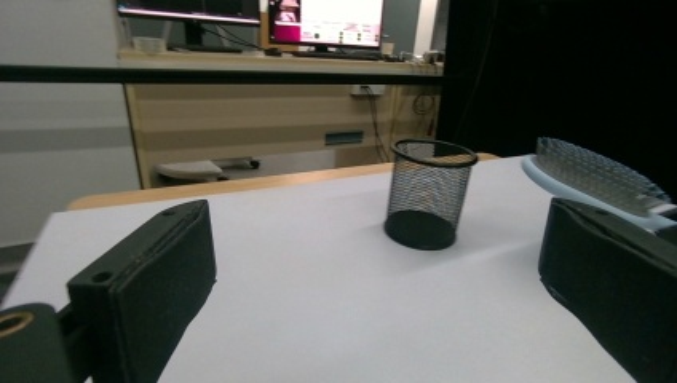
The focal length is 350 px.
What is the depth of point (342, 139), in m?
1.718
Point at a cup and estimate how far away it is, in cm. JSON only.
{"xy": [433, 163], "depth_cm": 32.4}
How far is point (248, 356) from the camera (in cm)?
22.8
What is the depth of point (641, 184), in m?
0.300
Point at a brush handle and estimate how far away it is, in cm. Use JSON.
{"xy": [655, 222], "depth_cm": 30.6}
